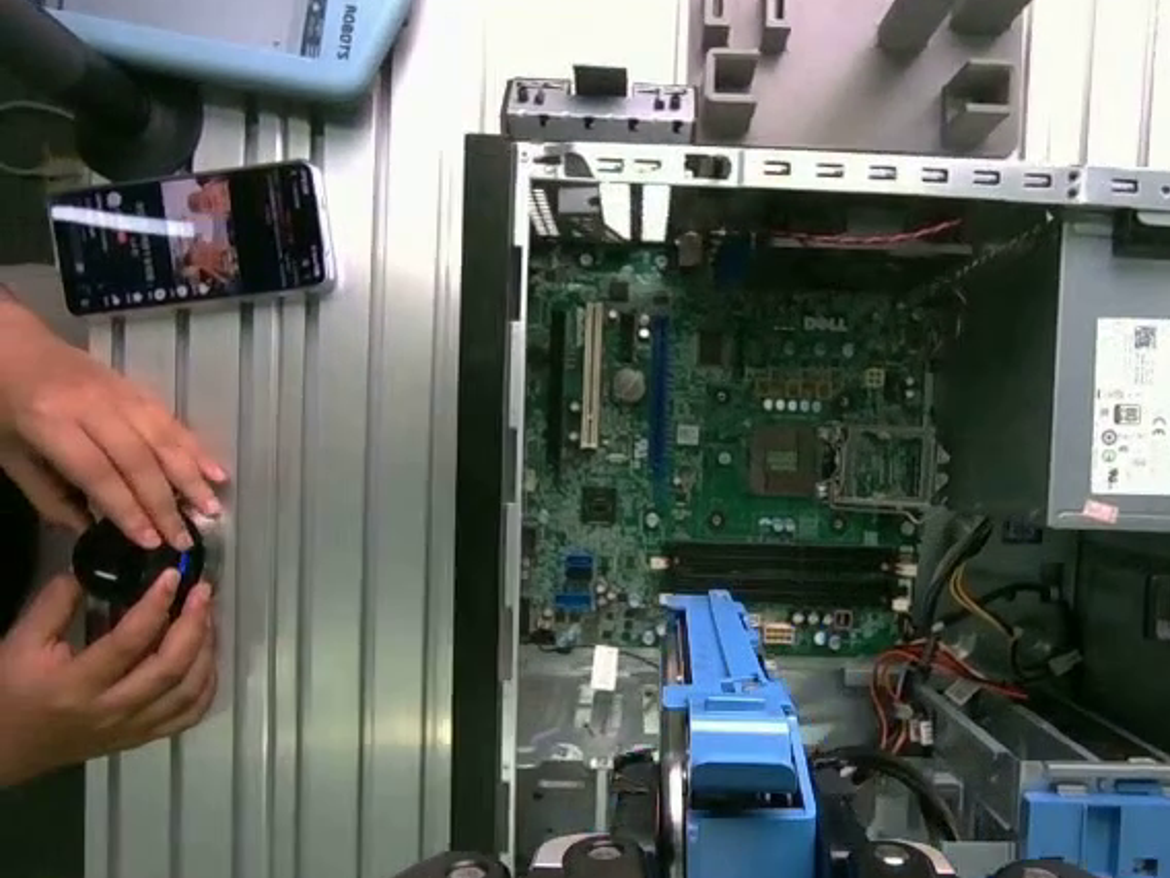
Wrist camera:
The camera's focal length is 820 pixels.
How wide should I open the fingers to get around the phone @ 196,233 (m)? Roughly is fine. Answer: It measures about 0.07 m.
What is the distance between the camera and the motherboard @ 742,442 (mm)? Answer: Roughly 495 mm from the viewpoint.
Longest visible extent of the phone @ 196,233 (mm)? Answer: 165 mm or so.
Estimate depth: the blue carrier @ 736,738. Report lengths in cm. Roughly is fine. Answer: Approximately 14 cm.
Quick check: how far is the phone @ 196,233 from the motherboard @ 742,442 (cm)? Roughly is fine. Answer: About 35 cm, straight-line.
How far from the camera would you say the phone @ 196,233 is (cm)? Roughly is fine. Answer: Looks like 49 cm.
